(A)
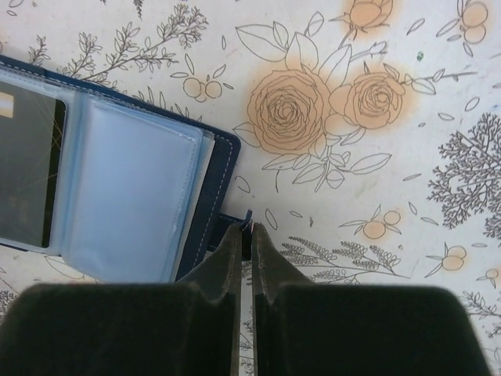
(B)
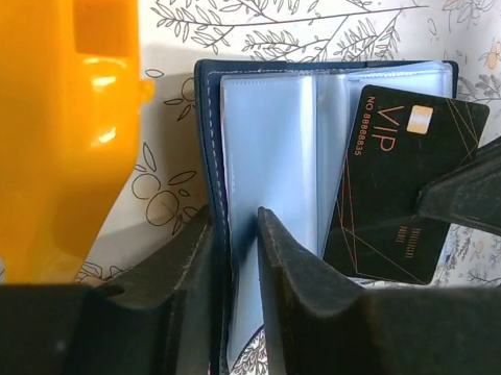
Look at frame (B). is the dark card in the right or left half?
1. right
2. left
1
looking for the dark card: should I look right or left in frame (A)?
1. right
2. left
2
